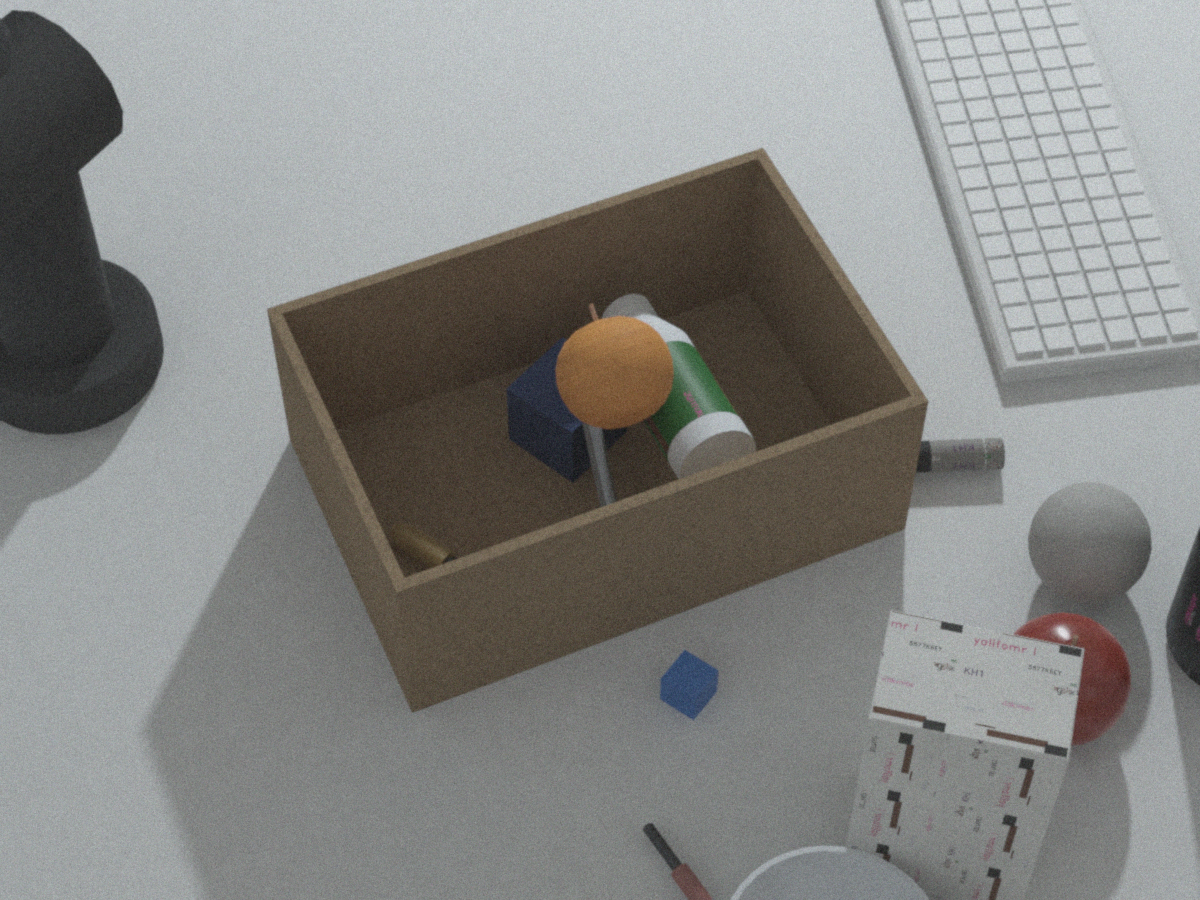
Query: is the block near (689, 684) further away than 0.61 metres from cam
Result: yes
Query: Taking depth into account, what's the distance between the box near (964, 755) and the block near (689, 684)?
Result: about 0.21 metres
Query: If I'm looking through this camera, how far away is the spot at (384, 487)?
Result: about 1.37 metres
